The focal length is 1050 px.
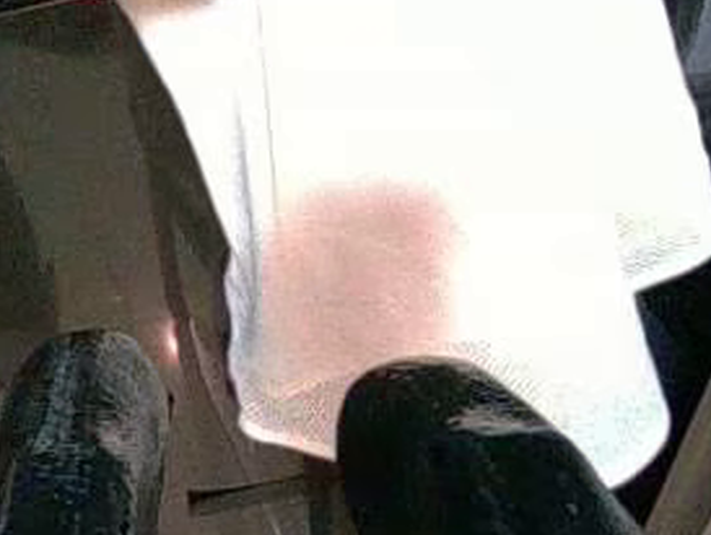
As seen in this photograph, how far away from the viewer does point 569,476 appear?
0.246 ft

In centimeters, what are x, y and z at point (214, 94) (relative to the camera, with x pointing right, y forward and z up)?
(-4.6, 33.7, 5.6)

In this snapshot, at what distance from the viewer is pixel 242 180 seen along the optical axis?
0.354 metres

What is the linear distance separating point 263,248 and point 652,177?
0.163m

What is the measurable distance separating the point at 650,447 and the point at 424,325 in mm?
122

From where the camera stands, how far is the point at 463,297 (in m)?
0.396

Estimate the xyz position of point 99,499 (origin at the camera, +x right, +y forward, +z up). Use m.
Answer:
(-0.017, 0.066, -0.015)

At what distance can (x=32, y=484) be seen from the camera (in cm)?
6.6

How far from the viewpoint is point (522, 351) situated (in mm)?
412

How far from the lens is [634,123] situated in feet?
1.372

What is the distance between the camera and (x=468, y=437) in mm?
79

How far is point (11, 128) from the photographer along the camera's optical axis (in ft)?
1.136

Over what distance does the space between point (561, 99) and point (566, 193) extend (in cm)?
3.5

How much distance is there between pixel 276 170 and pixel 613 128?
136mm

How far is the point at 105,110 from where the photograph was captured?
0.353 metres

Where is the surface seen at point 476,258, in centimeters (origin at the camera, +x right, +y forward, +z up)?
(4.2, 39.3, 0.3)
